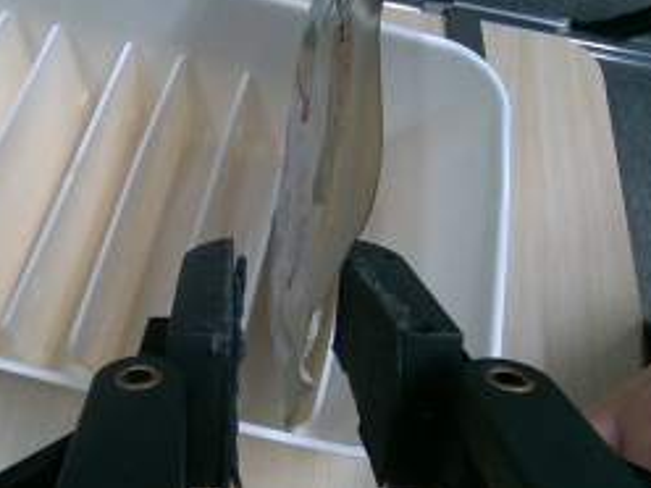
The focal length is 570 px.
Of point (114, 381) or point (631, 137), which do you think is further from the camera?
point (631, 137)

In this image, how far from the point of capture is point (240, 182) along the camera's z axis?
267 millimetres

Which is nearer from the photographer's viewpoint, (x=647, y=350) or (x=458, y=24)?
(x=647, y=350)

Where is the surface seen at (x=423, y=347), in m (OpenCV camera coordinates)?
(0.013, 0.014, 0.079)

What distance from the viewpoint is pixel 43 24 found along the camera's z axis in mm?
217

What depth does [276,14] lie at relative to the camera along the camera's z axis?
20.7cm

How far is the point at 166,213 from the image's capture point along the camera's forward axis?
0.25m

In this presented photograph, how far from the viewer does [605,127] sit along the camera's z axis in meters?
0.34

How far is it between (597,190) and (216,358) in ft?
0.98

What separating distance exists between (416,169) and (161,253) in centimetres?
11.7

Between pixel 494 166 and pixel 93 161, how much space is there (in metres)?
0.14

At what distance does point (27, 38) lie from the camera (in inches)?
8.74

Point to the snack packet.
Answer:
[332, 161]

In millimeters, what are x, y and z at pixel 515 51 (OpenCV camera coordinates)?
(109, -113, 354)

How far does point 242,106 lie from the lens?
230mm

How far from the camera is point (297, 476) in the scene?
22.8 cm

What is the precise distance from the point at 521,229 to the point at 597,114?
0.10m

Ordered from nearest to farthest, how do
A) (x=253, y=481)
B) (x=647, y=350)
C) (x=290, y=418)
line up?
(x=290, y=418) < (x=253, y=481) < (x=647, y=350)
